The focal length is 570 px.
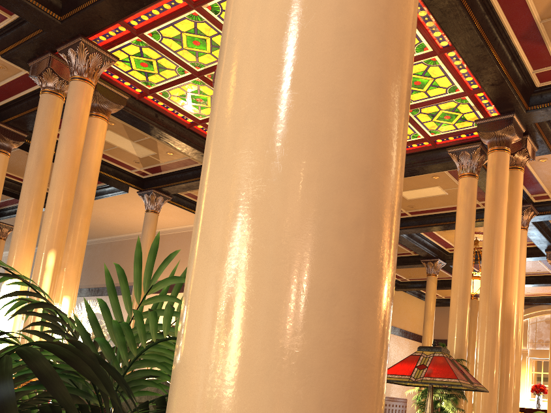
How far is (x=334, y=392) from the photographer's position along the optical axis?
29.6 inches

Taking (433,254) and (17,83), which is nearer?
(17,83)

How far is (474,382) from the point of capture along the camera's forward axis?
187cm

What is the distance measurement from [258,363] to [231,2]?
0.63m

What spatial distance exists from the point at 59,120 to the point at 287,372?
9.60 metres

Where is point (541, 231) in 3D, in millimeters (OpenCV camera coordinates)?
(7080, 640, 14803)

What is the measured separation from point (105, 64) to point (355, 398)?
363 inches

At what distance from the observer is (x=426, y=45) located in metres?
8.56

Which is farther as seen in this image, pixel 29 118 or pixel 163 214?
pixel 163 214

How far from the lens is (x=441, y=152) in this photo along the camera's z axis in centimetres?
1153

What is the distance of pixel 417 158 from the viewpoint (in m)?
11.8

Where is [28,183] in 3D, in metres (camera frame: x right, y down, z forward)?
(-3.77, -0.31, 9.05)

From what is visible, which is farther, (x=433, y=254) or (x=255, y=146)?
(x=433, y=254)

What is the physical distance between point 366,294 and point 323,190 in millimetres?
164

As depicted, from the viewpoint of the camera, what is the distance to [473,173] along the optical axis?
1057cm

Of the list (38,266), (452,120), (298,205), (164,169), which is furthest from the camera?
(164,169)

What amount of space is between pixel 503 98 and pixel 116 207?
1288 centimetres

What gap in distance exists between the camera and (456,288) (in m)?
9.95

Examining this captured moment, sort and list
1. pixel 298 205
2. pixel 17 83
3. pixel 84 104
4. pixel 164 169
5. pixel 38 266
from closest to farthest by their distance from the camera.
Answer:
pixel 298 205, pixel 38 266, pixel 84 104, pixel 17 83, pixel 164 169

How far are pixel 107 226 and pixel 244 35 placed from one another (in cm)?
2073

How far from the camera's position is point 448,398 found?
8.60 metres

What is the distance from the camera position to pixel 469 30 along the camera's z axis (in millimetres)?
7683

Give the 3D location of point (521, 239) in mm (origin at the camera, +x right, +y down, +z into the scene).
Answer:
(5721, 741, 12936)
